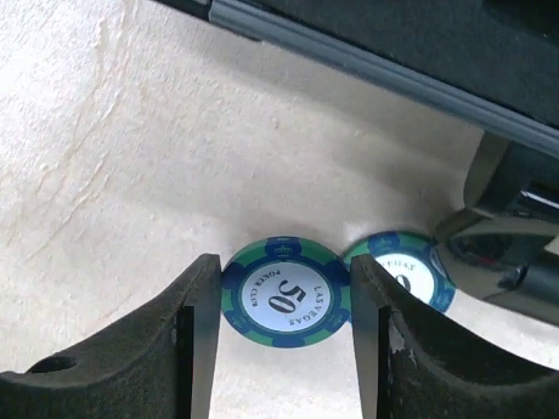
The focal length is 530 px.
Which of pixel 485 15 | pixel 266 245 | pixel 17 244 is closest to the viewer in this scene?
pixel 485 15

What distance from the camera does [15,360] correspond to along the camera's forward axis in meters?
0.202

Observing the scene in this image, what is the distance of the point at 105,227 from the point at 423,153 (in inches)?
4.06

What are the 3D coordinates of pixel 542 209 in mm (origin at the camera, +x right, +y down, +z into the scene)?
(55, 0, 109)

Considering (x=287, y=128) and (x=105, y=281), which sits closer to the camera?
(x=287, y=128)

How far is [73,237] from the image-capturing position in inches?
6.92

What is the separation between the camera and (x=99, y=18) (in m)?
0.145

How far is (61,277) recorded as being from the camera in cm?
18.3

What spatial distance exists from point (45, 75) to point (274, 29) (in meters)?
0.090

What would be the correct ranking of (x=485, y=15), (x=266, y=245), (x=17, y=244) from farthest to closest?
(x=17, y=244)
(x=266, y=245)
(x=485, y=15)

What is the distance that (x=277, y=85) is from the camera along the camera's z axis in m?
0.149

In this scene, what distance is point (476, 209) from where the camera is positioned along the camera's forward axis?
0.366ft

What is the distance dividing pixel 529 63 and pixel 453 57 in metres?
0.013

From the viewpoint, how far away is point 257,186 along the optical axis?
0.163 metres

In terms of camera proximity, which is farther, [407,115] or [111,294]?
[111,294]

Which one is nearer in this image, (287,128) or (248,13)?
(248,13)

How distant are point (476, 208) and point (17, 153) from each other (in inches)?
5.29

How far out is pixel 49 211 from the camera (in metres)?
0.172

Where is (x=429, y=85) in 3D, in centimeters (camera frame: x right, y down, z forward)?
(2.7, -2.2, 9.4)

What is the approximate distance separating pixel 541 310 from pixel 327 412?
0.301ft

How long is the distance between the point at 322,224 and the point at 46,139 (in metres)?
0.088

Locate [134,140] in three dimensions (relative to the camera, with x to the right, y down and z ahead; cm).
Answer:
(-4.3, -2.1, 15.9)

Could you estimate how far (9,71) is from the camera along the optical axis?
0.501 ft
